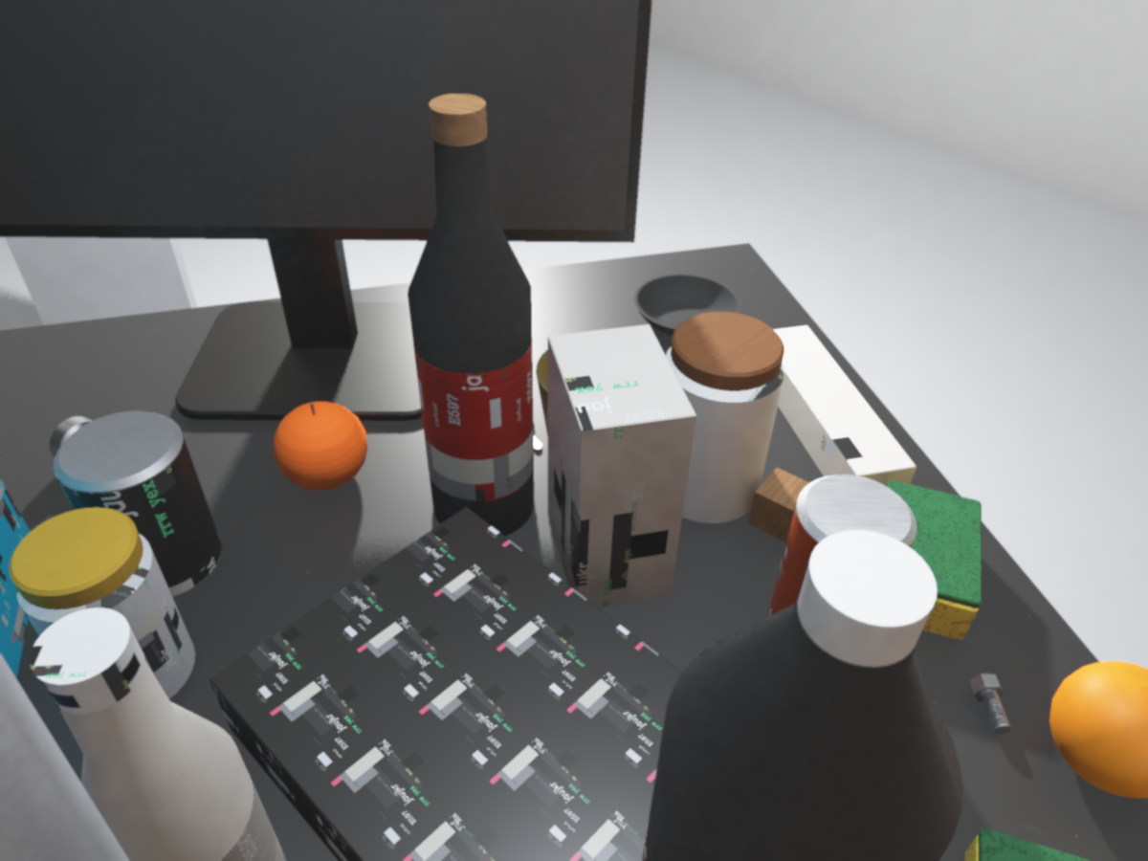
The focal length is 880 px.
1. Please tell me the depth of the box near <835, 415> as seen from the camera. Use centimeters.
The box near <835, 415> sits about 69.1 cm away.
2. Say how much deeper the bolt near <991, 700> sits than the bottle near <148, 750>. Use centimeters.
21.8 cm.
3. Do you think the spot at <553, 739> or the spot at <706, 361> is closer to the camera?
The spot at <553, 739> is nearer.
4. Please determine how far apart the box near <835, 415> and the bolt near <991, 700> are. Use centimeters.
Around 24.1 cm, point to point.
